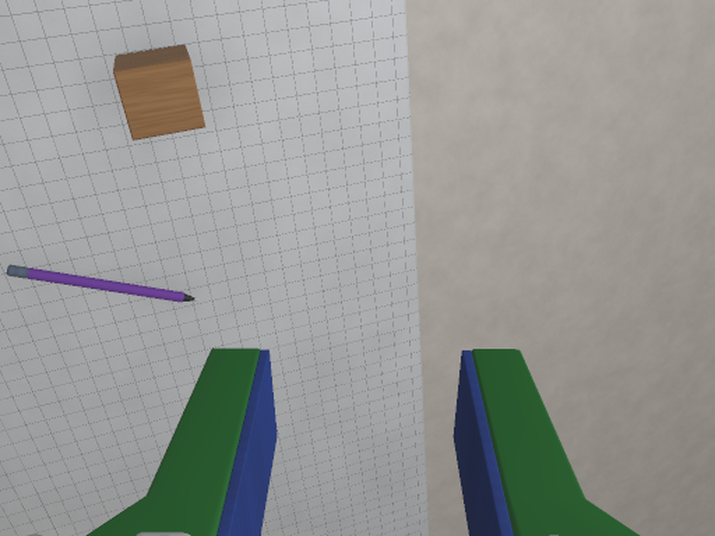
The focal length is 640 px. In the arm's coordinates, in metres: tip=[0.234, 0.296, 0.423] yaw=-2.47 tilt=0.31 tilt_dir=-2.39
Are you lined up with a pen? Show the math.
Pen: pixel (97, 284)
Going straight down, the gripper lands at: (203, 56)
Offset right in the image ≈ -0.089 m
Offset up in the image ≈ -0.144 m
Image right, in the arm's axes = (cos(yaw), sin(yaw)) = (cos(-2.47), sin(-2.47)) = (-0.783, -0.622)
Image up, in the arm's axes = (-sin(yaw), cos(yaw)) = (0.622, -0.783)
Move = offset right × image right + offset up × image up = -0.089 × (-0.783, -0.622) + (-0.144) × (0.622, -0.783) = (-0.020, 0.168) m
Goal = tip + move = (0.234, 0.296) + (-0.020, 0.168) = (0.214, 0.464) m
Distance to move = √((-0.020)² + 0.168²) = 0.169 m
Lined up (within 0.02 m)? 0.169 ≥ 0.02, so no
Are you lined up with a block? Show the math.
Block: pixel (158, 91)
Going straight down, the gripper lands at: (203, 56)
Offset right in the image ≈ -0.029 m
Offset up in the image ≈ -0.008 m
Image right, in the arm's axes = (cos(yaw), sin(yaw)) = (cos(-2.47), sin(-2.47)) = (-0.783, -0.622)
Image up, in the arm's axes = (-sin(yaw), cos(yaw)) = (0.622, -0.783)
Move = offset right × image right + offset up × image up = -0.029 × (-0.783, -0.622) + (-0.008) × (0.622, -0.783) = (0.018, 0.024) m
Goal = tip + move = (0.234, 0.296) + (0.018, 0.024) = (0.252, 0.320) m
Distance to move = √(0.018² + 0.024²) = 0.030 m
Lined up (within 0.02 m)? 0.030 ≥ 0.02, so no
